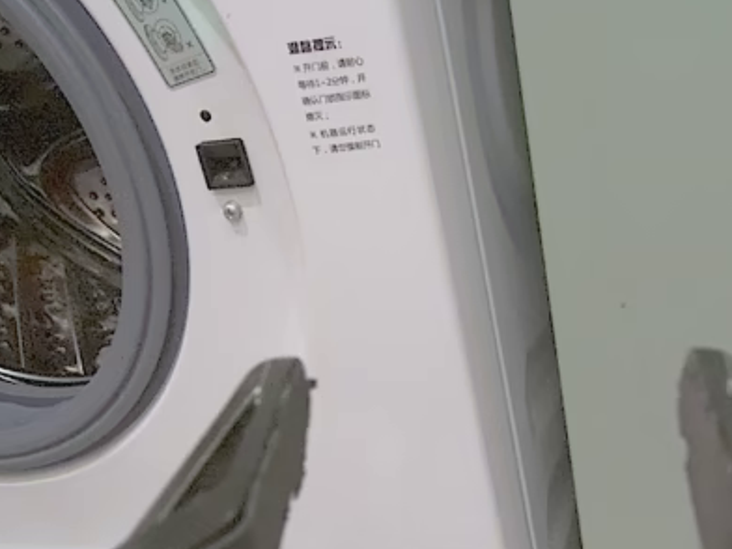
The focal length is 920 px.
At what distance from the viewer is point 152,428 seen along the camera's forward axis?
0.50 metres

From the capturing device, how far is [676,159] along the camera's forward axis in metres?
0.34

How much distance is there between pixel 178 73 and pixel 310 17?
78 mm

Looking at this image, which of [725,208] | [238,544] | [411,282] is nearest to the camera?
[238,544]

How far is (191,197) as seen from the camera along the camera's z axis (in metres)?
0.42

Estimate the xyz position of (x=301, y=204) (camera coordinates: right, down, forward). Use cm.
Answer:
(-2.6, -2.8, 38.7)

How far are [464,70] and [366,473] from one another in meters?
0.20

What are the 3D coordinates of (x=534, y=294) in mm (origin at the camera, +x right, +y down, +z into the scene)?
(75, 10, 402)

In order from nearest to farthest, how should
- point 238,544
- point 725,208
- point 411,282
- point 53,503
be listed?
point 238,544 → point 725,208 → point 411,282 → point 53,503

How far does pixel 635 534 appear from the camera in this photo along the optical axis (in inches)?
16.91

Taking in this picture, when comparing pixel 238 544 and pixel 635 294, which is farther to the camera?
pixel 635 294

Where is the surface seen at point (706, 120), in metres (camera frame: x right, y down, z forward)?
(0.128, -0.057, 0.329)

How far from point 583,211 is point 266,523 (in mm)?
292

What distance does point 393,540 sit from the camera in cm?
46.8

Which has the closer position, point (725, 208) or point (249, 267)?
point (725, 208)

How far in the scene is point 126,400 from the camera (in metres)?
0.50

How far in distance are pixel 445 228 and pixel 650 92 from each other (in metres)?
0.10

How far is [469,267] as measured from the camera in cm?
38.8

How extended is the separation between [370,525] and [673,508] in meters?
0.15

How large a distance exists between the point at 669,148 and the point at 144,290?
25.7 cm

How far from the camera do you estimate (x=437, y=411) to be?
0.42m

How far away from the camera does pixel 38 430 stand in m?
0.53
